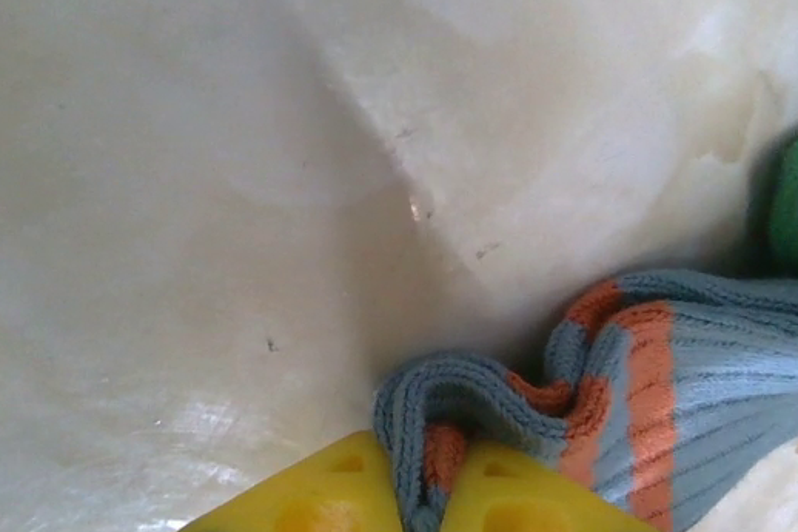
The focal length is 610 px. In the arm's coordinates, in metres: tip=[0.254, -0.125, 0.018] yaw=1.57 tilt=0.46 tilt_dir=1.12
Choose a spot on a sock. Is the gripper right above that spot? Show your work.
Sock: pixel (681, 373)
Spot straight below the gripper: (402, 433)
Gap right in the picture ≈ 0.044 m
Gap up in the picture ≈ 0.008 m
Picture right, in the arm's axes = (cos(yaw), sin(yaw)) = (cos(1.57), sin(1.57)) = (0.001, 1.000)
Picture up, in the arm's axes = (-sin(yaw), cos(yaw)) = (-1.000, 0.001)
Move = gap right × picture right + gap up × picture up = 0.044 × (0.001, 1.000) + 0.008 × (-1.000, 0.001) = (-0.008, 0.044) m
Target = tip + move = (0.254, -0.125) + (-0.008, 0.044) = (0.246, -0.081) m
Length of the move = √((-0.008)² + 0.044²) = 0.045 m
Lined up (within 0.02 m)? 0.045 ≥ 0.02, so no
